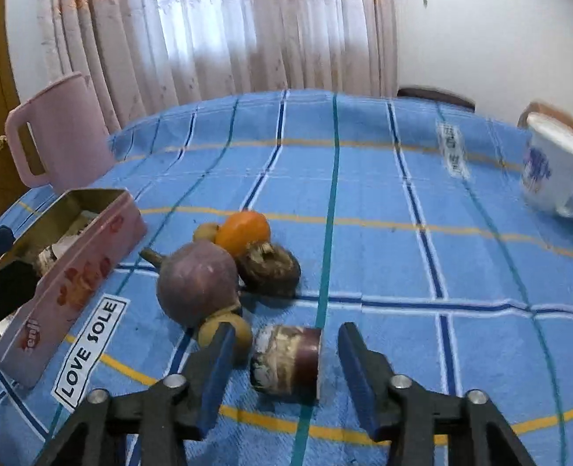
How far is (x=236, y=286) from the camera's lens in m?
0.147

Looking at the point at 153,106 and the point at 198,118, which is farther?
the point at 153,106

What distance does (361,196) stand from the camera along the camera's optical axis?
245 millimetres

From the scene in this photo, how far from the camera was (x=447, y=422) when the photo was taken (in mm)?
56

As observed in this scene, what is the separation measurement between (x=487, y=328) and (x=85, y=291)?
11.57 inches

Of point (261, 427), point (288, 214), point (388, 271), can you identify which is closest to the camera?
point (261, 427)

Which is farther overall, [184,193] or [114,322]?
[184,193]

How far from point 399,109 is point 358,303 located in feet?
0.948

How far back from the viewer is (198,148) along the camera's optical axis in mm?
385

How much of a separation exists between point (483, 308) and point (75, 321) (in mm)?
299

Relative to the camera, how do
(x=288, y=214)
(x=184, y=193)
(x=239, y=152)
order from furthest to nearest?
(x=239, y=152), (x=184, y=193), (x=288, y=214)

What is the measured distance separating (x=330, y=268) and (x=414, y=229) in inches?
3.20

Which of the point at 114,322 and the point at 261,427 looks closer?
the point at 261,427

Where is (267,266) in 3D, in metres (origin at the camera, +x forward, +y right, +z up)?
(0.153, -0.011, -0.019)

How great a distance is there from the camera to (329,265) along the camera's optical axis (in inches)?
7.21

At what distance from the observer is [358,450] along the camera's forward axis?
0.089 meters

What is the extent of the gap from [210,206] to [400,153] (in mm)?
233

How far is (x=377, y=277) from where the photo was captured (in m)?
0.168

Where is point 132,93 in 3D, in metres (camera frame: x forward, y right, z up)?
(0.848, -0.608, 0.575)

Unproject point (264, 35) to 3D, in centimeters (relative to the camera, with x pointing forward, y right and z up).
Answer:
(113.0, -11.2, 103.3)

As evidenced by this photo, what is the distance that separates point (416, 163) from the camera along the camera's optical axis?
291 millimetres

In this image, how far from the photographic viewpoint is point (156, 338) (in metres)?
0.147

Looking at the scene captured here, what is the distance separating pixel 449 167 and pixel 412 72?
90.95 inches
